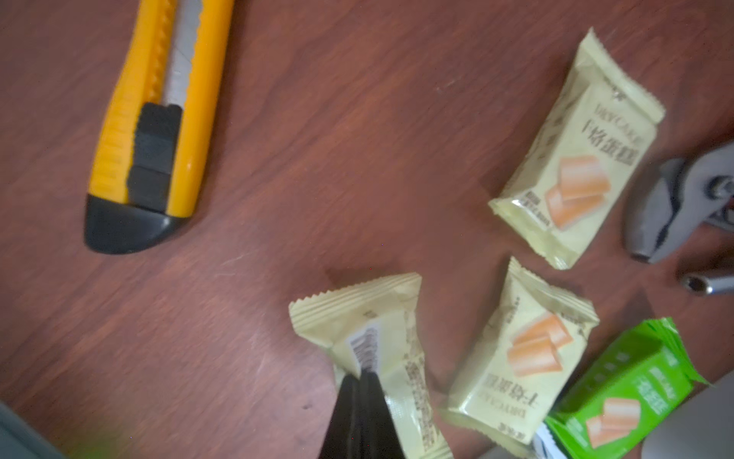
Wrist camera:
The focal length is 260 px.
toward the green packet located at <635, 384>, the camera-relative depth direction for the yellow utility knife located at <159, 120>: farther
Vertical direction of the pale yellow packet located at <564, 187> from the green packet located at <635, 384> in the frame: up
From the camera's view, relative to the yellow utility knife located at <159, 120>, the pale yellow packet located at <564, 187> is on the right.
Left/right direction to push the green packet located at <635, 384> to the yellow utility knife located at <159, 120>: left.
The way the yellow utility knife located at <159, 120> must go, vertically in the frame, to land at the green packet located at <635, 384> is down.
